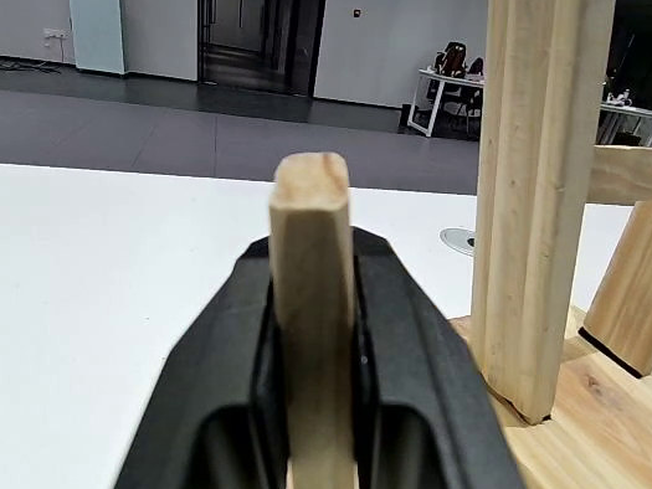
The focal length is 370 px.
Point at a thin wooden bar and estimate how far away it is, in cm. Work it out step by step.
Location: (312, 292)
Endpoints: (281, 335), (353, 332)
Size in pixels = sqrt((353 - 281)**2 + (335 - 332)**2) = 72 px
True size ~ 1.3 cm
Depth = focal length * true size / size in pixels = 370 * 1.3 / 72 = 6.7 cm
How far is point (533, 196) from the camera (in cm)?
12.7
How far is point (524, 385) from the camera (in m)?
0.151
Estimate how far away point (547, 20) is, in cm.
10.9
